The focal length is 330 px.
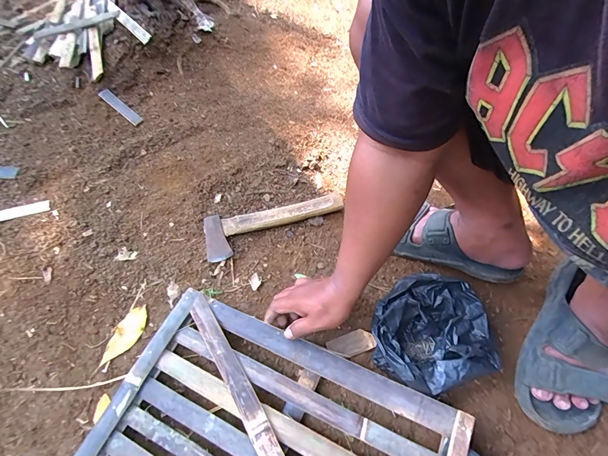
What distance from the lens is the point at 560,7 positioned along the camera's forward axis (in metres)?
0.15

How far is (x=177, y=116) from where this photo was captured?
0.74m

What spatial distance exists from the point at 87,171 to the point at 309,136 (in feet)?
1.55

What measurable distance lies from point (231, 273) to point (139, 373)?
0.20 metres

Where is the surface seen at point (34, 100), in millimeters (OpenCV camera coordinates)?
(-621, -293, 753)

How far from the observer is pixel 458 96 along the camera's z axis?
262 mm

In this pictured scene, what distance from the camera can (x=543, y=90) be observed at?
0.18 meters

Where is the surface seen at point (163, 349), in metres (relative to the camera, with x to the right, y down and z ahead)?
(-0.219, 0.188, 0.507)

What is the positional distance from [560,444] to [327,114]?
2.389 ft

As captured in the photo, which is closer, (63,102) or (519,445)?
(519,445)

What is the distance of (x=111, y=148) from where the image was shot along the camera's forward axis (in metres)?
0.70

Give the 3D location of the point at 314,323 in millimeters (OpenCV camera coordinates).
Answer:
(15, 136, 467)

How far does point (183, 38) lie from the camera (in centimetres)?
80.5

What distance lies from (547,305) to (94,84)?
99.4 cm

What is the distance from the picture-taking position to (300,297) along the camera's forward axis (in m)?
0.49

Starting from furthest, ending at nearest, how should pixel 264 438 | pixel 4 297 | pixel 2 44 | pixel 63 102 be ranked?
1. pixel 2 44
2. pixel 63 102
3. pixel 4 297
4. pixel 264 438

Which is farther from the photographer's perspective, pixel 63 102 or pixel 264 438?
pixel 63 102

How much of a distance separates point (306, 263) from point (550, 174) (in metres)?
0.45

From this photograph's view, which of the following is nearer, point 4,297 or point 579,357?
point 579,357

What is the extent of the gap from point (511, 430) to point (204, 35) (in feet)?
3.33

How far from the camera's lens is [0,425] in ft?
1.59

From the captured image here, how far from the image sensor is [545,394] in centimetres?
49.0

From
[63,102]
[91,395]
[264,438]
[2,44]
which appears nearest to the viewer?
[264,438]
